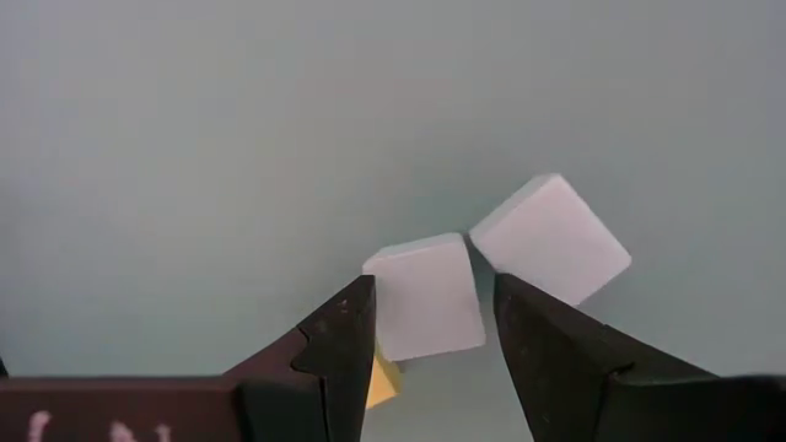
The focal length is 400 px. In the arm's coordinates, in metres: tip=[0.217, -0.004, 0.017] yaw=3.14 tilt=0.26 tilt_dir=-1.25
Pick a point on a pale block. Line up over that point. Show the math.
Pale block: at (423, 312)
Spot straight below the gripper: (433, 293)
Offset right in the image ≈ -0.003 m
Offset up in the image ≈ -0.006 m
Image right, in the arm's axes = (cos(yaw), sin(yaw)) = (cos(3.14), sin(3.14)) = (-1.000, 0.002)
Image up, in the arm's axes = (-sin(yaw), cos(yaw)) = (-0.002, -1.000)
Move = offset right × image right + offset up × image up = -0.003 × (-1.000, 0.002) + (-0.006) × (-0.002, -1.000) = (0.003, 0.006) m
Target = tip + move = (0.217, -0.004) + (0.003, 0.006) = (0.220, 0.002) m
Length of the move = √(0.003² + 0.006²) = 0.007 m
Lined up already (within 0.02 m)? 0.007 < 0.02, so yes
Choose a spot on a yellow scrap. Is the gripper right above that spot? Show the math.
Yellow scrap: at (383, 383)
Spot straight below the gripper: (433, 293)
Offset right in the image ≈ -0.016 m
Offset up in the image ≈ -0.033 m
Image right, in the arm's axes = (cos(yaw), sin(yaw)) = (cos(3.14), sin(3.14)) = (-1.000, 0.002)
Image up, in the arm's axes = (-sin(yaw), cos(yaw)) = (-0.002, -1.000)
Move = offset right × image right + offset up × image up = -0.016 × (-1.000, 0.002) + (-0.033) × (-0.002, -1.000) = (0.016, 0.033) m
Target = tip + move = (0.217, -0.004) + (0.016, 0.033) = (0.233, 0.029) m
Length of the move = √(0.016² + 0.033²) = 0.037 m
Lined up (within 0.02 m)? 0.037 ≥ 0.02, so no
